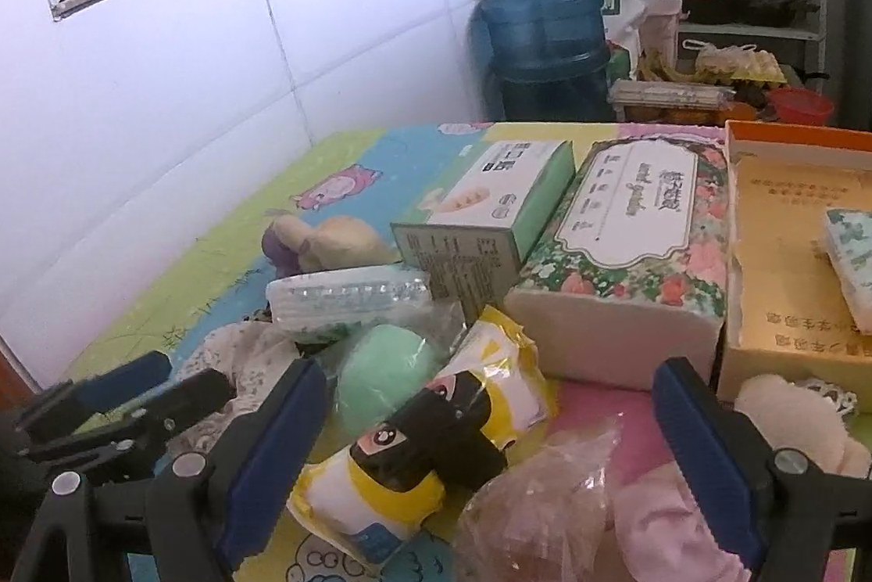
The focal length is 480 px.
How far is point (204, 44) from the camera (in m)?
0.412
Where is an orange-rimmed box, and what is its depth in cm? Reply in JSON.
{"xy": [830, 168], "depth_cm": 29.7}
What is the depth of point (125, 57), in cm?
32.9
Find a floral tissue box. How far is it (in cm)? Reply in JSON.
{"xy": [617, 292], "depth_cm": 17.0}
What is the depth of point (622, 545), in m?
0.121
